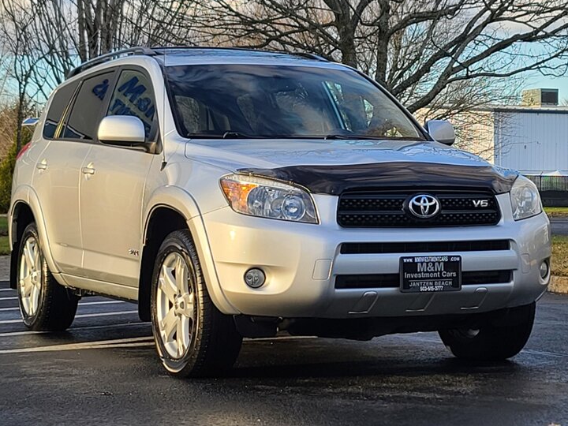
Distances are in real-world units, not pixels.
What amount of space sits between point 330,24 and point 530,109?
168 feet

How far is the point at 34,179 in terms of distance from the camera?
25.8 ft

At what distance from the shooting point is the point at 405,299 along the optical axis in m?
5.14

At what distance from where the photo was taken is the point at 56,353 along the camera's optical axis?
6768 mm

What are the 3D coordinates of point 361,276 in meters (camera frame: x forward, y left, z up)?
(5.06, -0.38, -0.31)

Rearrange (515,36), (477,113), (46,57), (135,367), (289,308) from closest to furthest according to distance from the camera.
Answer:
(289,308) < (135,367) < (515,36) < (46,57) < (477,113)

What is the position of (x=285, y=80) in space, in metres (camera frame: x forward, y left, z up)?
(6.81, -0.01, 0.87)

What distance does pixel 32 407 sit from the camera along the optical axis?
16.3 feet

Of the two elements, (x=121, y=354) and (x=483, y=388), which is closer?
(x=483, y=388)

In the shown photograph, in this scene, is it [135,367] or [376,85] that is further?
[376,85]

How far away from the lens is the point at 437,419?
4.53m

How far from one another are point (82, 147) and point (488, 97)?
20.0m

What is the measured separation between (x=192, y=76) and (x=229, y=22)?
9.89 meters

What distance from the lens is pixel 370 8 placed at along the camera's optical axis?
1791 centimetres

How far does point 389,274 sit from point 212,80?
2.16 m

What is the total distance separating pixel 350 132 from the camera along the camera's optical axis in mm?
6522

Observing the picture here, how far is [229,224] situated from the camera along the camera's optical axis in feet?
16.9

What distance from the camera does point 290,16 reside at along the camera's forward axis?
16007 mm

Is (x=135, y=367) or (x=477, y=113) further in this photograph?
(x=477, y=113)

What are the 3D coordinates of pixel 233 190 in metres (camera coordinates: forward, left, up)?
(5.25, 0.26, 0.11)

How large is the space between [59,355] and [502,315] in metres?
2.85

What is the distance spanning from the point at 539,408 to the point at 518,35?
479 inches

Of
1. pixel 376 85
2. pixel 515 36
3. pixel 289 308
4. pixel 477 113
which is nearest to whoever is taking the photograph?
pixel 289 308
